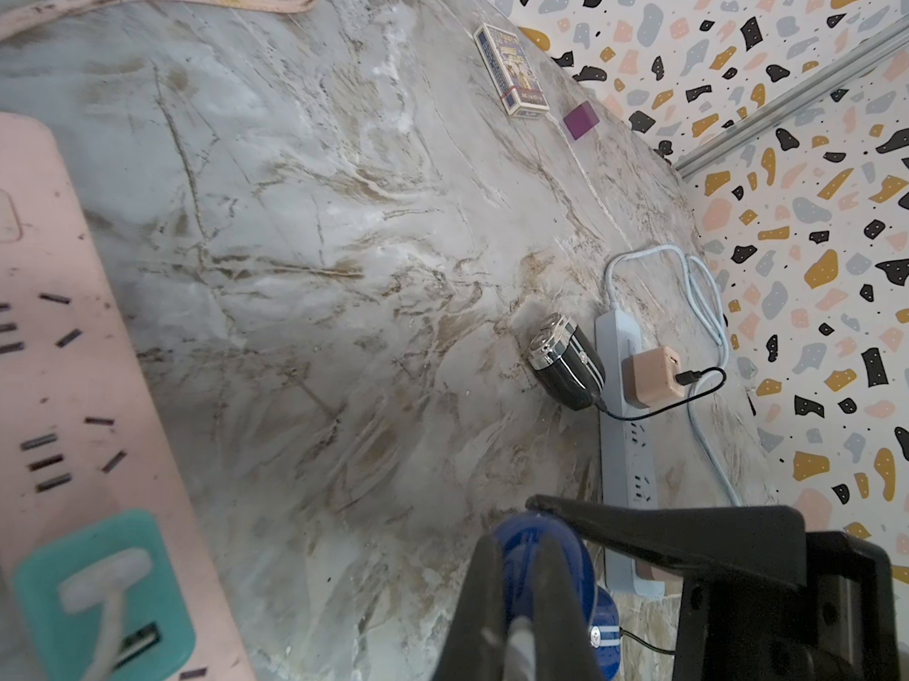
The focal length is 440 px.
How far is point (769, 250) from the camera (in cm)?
77.5
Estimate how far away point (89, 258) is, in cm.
15.6
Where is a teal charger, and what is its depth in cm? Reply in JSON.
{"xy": [45, 626], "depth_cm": 11.9}
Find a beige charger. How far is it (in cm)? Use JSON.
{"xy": [647, 376], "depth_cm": 37.8}
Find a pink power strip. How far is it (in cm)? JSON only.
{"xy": [34, 376], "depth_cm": 13.7}
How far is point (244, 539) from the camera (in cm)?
18.5
